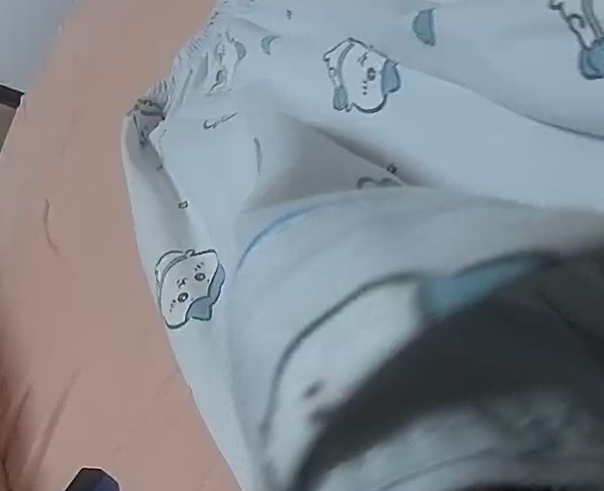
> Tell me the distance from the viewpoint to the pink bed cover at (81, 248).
About 13.8 in.
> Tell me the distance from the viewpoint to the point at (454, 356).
About 2.5 in.
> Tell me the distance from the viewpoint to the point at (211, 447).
About 7.5 in.
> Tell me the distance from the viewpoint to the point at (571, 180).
About 4.6 in.
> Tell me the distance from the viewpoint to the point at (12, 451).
About 14.5 in.
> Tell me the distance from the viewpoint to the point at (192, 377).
About 8.1 in.
